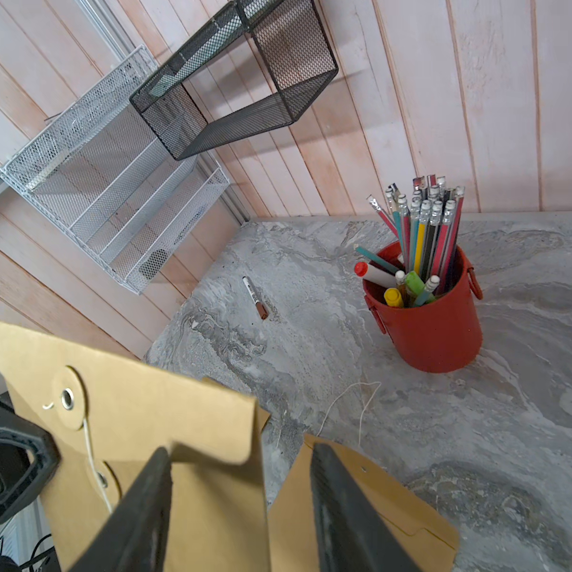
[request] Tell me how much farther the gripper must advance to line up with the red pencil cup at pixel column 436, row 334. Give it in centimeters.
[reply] 20.8 centimeters
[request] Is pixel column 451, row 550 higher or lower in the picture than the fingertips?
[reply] lower
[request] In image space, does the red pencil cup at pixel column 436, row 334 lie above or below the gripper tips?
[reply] above
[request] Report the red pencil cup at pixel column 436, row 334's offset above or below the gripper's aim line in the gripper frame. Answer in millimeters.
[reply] 102 millimeters down
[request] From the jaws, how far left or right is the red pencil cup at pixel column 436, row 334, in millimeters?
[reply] 193 millimeters to the right
